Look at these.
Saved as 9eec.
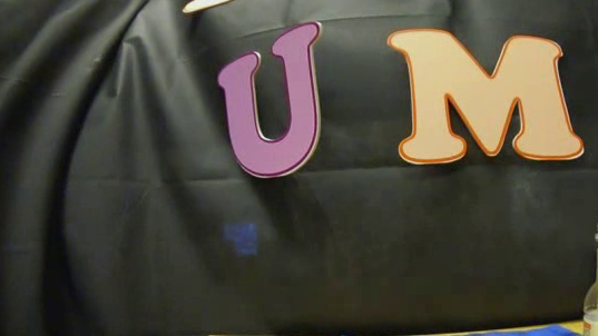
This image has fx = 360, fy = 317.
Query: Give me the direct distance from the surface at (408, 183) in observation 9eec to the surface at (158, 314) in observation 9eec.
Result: Approx. 58.2 cm.
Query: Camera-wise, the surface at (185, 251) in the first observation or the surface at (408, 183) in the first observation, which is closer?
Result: The surface at (408, 183) in the first observation.
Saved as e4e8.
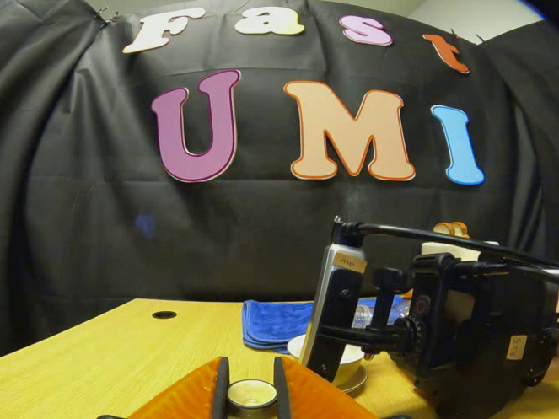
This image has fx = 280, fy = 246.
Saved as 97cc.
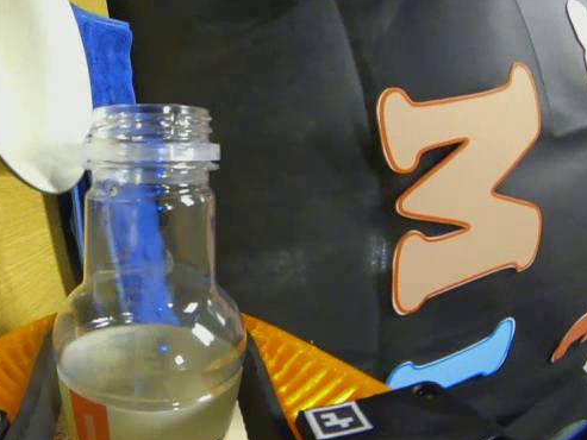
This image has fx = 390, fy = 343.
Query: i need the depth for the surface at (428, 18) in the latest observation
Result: Approx. 46.8 cm.
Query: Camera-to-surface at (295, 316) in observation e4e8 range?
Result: Approx. 43.2 cm.
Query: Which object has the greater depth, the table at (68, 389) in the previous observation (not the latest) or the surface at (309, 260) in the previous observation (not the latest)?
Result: The surface at (309, 260) in the previous observation (not the latest).
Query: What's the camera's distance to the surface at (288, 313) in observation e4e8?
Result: Approx. 44.9 cm.
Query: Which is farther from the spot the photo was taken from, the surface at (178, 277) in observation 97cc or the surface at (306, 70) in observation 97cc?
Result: The surface at (306, 70) in observation 97cc.
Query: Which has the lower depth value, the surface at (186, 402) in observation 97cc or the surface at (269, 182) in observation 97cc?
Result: The surface at (186, 402) in observation 97cc.
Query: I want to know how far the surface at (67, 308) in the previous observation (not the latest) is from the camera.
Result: Approx. 48.7 cm.
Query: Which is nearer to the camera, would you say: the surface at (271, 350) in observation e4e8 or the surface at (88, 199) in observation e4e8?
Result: The surface at (271, 350) in observation e4e8.
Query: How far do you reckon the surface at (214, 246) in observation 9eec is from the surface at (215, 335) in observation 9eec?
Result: Approx. 20.5 cm.
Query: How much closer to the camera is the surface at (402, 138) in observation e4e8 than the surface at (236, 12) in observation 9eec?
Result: 14.3 cm.
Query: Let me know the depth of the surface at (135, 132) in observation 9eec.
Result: Approx. 74.9 cm.
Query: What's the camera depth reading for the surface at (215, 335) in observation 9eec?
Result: Approx. 64.0 cm.
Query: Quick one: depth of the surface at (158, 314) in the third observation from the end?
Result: Approx. 65.5 cm.
